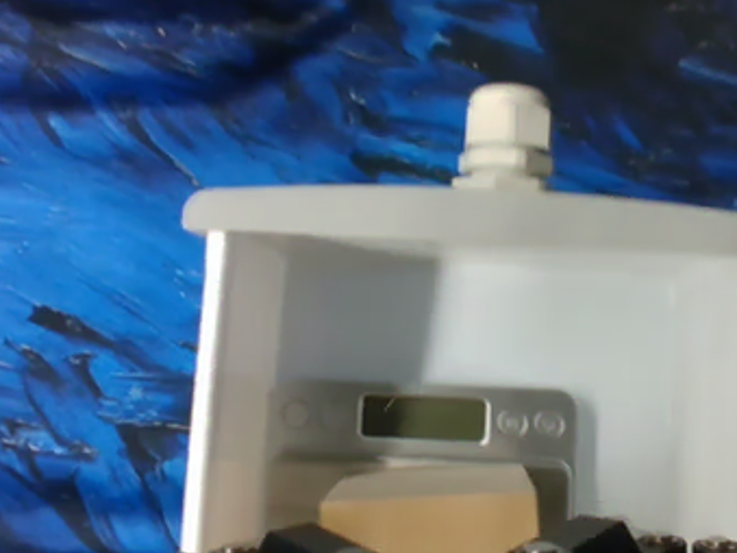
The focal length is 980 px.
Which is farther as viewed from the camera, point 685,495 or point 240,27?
point 240,27

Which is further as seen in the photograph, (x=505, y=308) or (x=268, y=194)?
(x=505, y=308)

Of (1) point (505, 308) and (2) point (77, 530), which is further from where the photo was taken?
(2) point (77, 530)

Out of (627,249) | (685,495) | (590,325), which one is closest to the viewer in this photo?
(627,249)

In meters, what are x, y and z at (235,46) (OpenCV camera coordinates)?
(-0.060, -0.104, 0.453)

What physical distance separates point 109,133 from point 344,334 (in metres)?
0.179

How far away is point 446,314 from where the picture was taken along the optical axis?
1.101 ft

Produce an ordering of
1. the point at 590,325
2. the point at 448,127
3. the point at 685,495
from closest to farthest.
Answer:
the point at 685,495, the point at 590,325, the point at 448,127

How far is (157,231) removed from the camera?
45.2 cm

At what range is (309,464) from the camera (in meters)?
0.330

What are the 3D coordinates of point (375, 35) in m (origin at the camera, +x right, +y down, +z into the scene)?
(0.003, -0.110, 0.449)

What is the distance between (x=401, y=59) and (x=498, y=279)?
0.156 meters

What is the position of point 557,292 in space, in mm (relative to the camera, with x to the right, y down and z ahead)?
(65, 6, 331)

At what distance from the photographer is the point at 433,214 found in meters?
0.261

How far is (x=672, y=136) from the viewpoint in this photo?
439 mm

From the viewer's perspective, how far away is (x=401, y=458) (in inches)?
12.87

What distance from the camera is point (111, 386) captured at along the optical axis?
451mm

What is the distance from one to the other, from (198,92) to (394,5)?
0.097 m

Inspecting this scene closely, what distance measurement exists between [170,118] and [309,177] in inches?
2.65

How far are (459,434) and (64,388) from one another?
208 mm

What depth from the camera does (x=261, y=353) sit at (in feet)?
1.035

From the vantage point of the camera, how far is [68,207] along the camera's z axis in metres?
0.455

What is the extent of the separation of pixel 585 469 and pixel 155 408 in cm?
20.9
